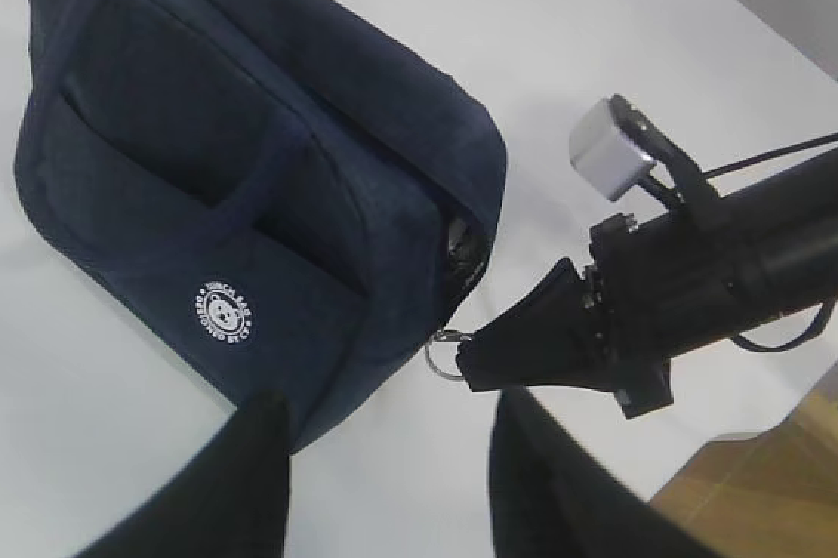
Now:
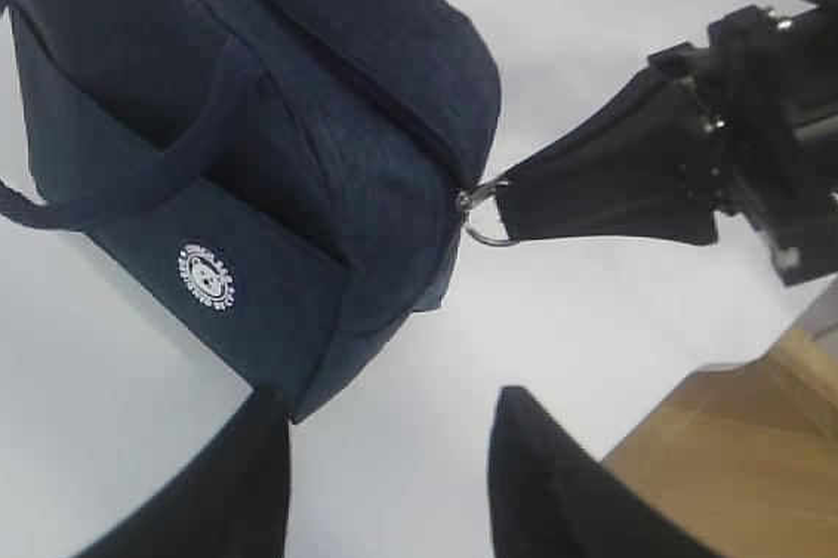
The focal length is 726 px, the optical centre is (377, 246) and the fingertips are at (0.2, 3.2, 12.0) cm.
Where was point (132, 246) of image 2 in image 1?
[145, 285]
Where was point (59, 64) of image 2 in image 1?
[93, 124]
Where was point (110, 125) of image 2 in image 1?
[143, 178]
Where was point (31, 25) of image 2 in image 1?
[63, 89]
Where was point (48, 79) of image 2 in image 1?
[77, 137]
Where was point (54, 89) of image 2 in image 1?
[83, 147]
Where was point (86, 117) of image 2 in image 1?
[118, 172]
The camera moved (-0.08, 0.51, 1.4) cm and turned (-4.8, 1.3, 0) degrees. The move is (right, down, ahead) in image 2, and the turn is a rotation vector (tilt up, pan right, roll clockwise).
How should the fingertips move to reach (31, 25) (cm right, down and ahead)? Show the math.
Same point in image 1: (63, 89)
Lens distortion: small
Without the rotation = (63, 89) rotated by (4.8, -1.3, 0) degrees = (36, 22)
Disparity in x = 36 - 31 = 5 px, too small to triangulate
Depth ≈ 30.6 cm
Right of the camera ≈ -14.4 cm
Down from the camera ≈ -9.2 cm
Offset = (right, down, depth) - fingertips = (-14.4, -9.2, 30.6) - (0.2, 3.2, 12.0) = (-14.6, -12.4, 18.6) cm
Between the fingers? no
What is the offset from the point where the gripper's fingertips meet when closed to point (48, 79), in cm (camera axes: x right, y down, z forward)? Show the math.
Same point in image 1: (77, 137)
Lens distortion: small
Without the rotation = (77, 137) rotated by (4.8, -1.3, 0) degrees = (52, 72)
Disparity in y = 72 - 79 = -7 px, too small to triangulate
Depth ≈ 31.8 cm
Right of the camera = (x - centre x) × depth / focal length = (48 - 377) × 31.8 / 726 = -14.4 cm
Down from the camera = (y - centre y) × depth / focal length = (79 - 246) × 31.8 / 726 = -7.3 cm
Offset = (right, down, depth) - fingertips = (-14.4, -7.3, 31.8) - (0.2, 3.2, 12.0) = (-14.6, -10.5, 19.8) cm
Between the fingers? no
